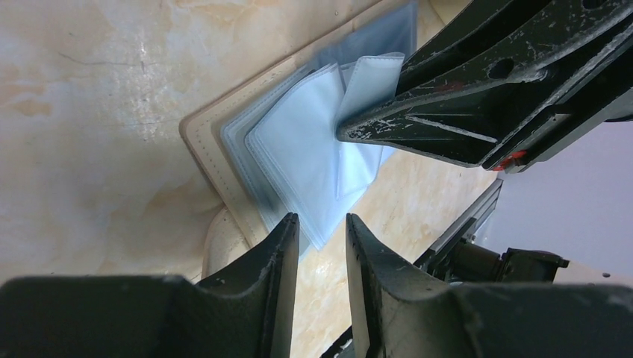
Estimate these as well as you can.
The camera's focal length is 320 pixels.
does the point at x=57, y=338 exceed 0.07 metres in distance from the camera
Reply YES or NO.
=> NO.
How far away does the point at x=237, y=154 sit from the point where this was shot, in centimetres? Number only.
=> 13.1
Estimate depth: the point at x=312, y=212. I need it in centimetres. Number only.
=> 18.4
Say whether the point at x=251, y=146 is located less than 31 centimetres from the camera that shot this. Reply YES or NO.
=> YES.
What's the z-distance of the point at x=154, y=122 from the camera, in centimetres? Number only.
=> 10.6
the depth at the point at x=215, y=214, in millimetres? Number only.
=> 137
